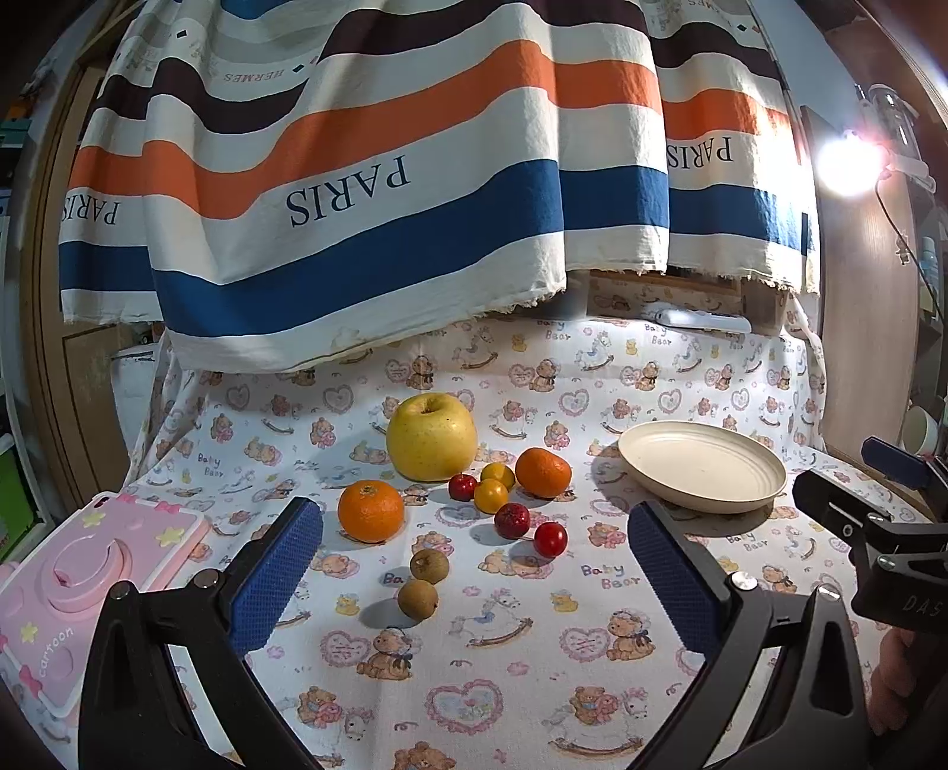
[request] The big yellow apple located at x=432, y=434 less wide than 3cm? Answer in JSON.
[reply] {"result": false}
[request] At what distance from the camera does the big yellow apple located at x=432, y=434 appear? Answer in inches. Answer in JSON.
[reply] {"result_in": 12.0}
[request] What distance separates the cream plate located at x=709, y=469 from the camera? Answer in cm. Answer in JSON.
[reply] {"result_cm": 32.4}
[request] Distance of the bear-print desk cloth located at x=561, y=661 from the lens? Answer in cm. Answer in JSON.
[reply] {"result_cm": 14.9}
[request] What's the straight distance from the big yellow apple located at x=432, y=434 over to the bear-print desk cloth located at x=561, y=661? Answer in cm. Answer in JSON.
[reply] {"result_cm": 20.6}
